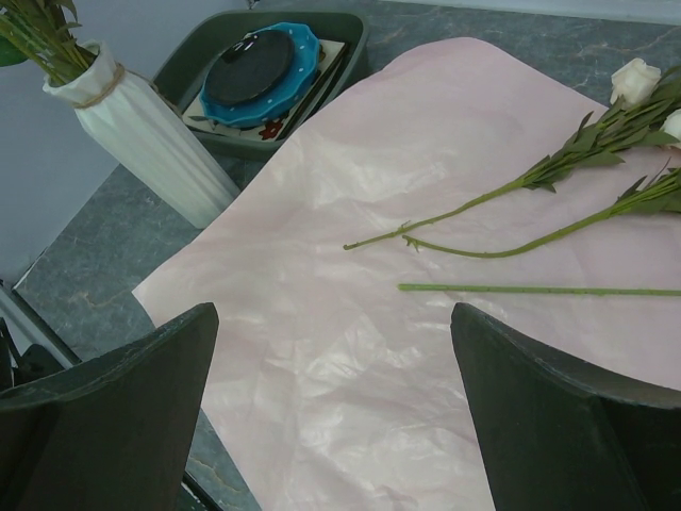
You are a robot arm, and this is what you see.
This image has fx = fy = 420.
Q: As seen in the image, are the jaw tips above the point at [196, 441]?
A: Yes
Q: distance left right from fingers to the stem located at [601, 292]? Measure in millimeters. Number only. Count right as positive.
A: +239
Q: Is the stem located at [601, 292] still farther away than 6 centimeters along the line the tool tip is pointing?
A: Yes
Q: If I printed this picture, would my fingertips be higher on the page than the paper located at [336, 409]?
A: Yes
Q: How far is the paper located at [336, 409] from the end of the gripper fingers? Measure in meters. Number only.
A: 0.279
